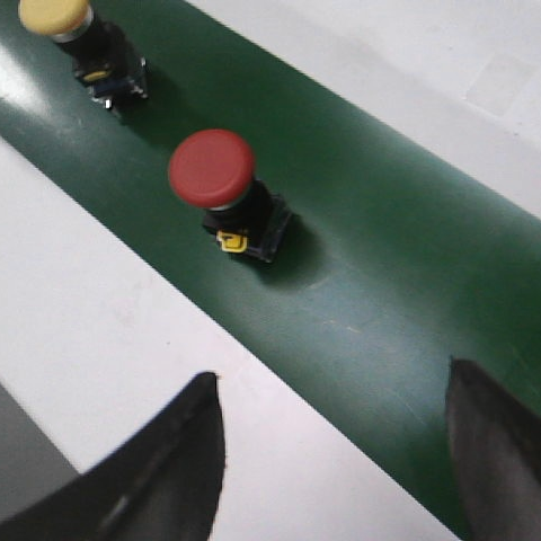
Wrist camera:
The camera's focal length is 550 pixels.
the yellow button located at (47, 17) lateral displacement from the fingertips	Left: 15 centimeters
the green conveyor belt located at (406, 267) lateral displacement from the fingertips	Right: 4 centimeters
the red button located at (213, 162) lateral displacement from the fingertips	Left: 5 centimeters
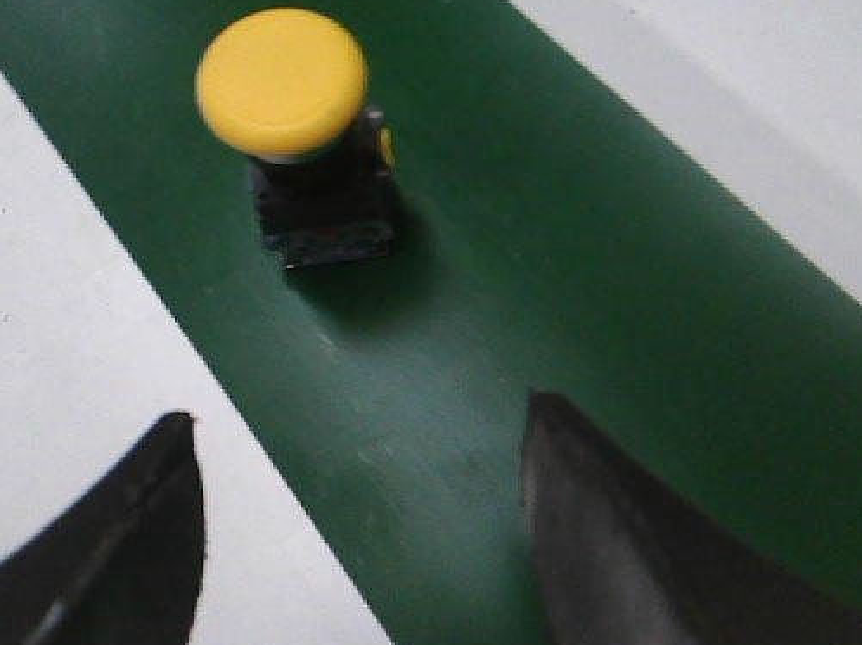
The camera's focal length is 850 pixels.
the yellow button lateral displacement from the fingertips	Left: 2 centimeters
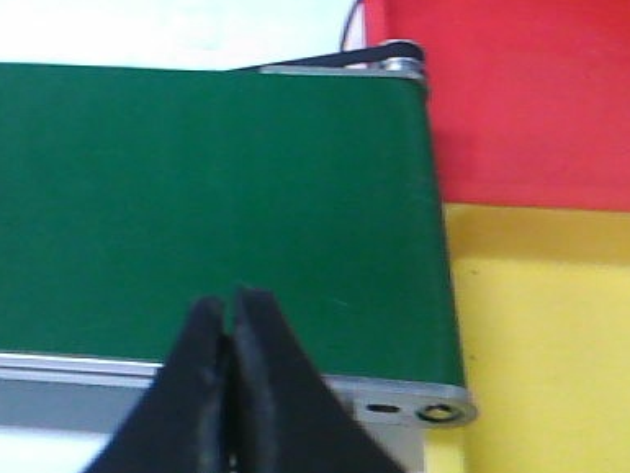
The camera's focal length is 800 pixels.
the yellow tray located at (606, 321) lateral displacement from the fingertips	Right: 17 centimeters
